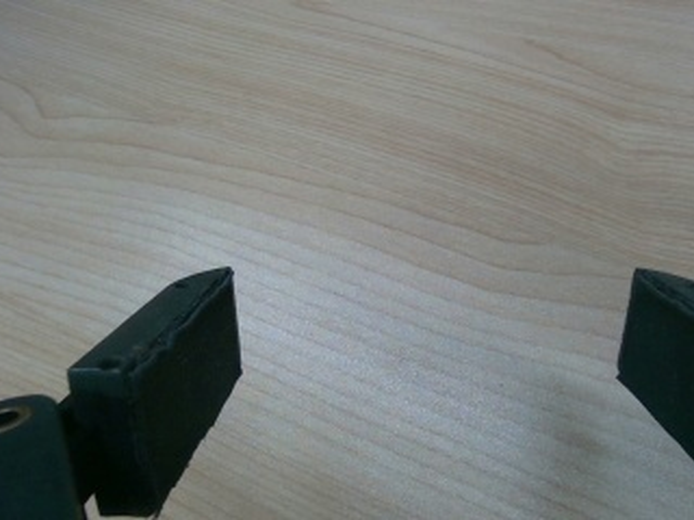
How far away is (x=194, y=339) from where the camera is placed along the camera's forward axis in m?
0.079

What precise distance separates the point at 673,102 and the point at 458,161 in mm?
84

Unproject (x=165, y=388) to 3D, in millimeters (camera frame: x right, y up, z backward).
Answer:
(-26, -19, -71)

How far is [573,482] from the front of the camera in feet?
0.369

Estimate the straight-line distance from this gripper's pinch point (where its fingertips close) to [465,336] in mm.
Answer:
33

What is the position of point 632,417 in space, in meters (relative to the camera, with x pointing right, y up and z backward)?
(0.075, -0.041, -0.117)

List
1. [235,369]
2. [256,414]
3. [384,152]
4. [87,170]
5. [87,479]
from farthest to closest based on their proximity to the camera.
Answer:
[87,170], [384,152], [256,414], [235,369], [87,479]

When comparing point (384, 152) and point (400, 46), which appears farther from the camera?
point (400, 46)

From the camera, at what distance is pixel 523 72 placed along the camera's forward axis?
18.4 cm

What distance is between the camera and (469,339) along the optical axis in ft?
0.445

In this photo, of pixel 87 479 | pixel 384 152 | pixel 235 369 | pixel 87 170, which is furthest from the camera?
pixel 87 170

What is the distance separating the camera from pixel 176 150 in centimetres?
19.7

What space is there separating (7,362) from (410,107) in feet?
0.546

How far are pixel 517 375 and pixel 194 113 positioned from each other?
16.6 centimetres

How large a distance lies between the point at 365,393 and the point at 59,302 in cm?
11.2

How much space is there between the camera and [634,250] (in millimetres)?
139

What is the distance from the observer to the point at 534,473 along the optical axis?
115 millimetres

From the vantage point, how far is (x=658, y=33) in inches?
7.17

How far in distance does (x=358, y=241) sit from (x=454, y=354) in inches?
1.96

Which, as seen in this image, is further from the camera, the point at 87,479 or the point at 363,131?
the point at 363,131

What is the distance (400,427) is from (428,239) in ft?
0.199

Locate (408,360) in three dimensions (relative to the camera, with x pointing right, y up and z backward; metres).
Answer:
(0.018, -0.029, -0.136)

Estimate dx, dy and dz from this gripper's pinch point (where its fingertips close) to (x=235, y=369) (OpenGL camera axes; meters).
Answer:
(-0.041, -0.013, 0.015)

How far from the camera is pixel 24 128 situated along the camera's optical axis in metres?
0.221

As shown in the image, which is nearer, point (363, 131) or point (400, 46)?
point (363, 131)

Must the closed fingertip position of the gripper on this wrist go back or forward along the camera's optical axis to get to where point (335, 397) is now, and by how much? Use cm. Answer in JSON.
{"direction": "forward", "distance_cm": 2.4}

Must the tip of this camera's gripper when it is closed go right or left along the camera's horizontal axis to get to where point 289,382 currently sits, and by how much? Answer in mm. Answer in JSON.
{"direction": "left", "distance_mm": 36}
